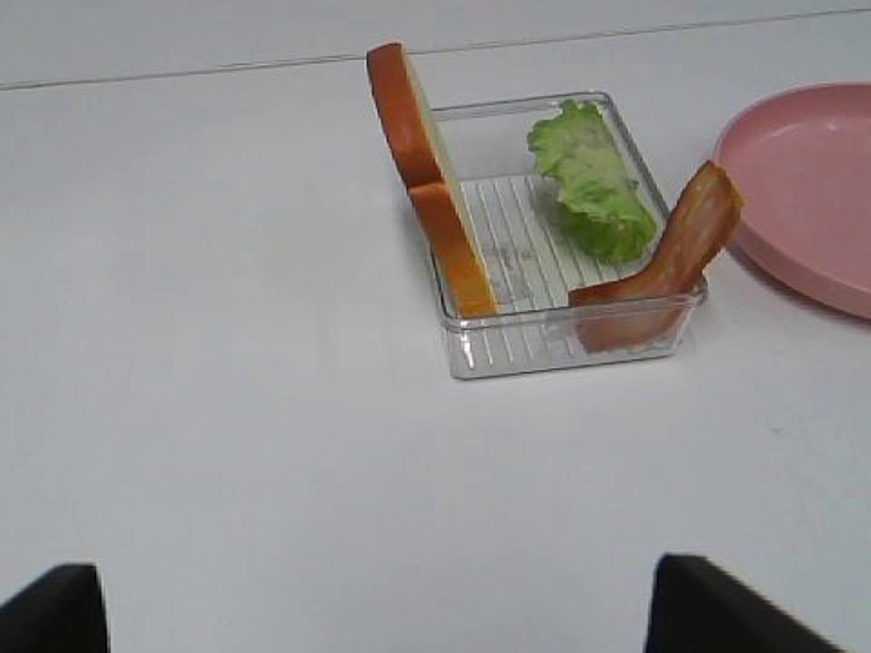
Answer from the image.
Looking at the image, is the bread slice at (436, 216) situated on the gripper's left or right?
Right
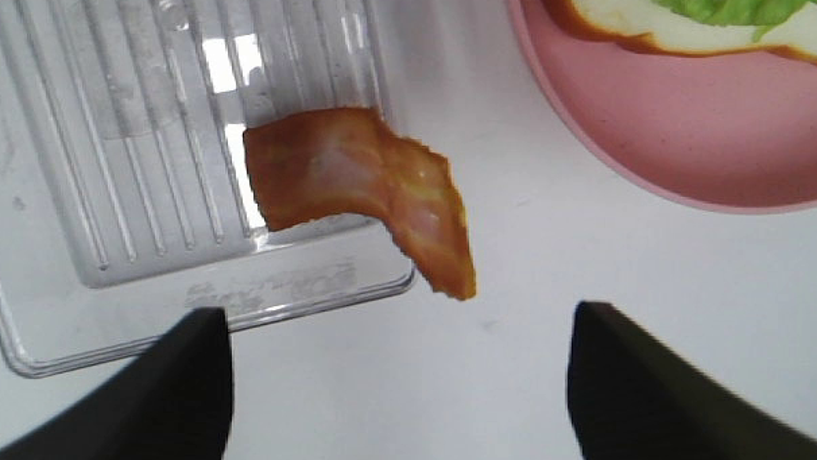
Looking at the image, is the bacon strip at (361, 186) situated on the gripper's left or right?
Left
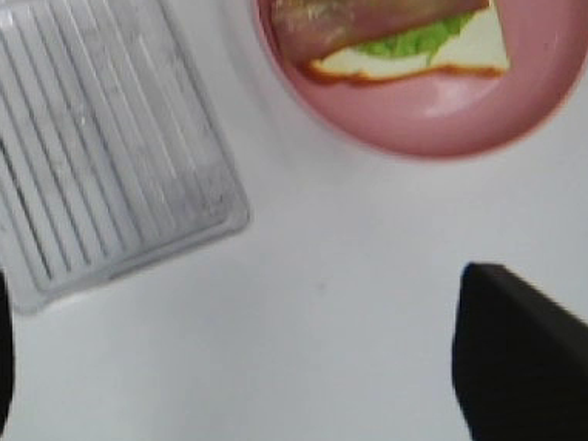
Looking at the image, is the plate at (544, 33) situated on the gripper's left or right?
Right
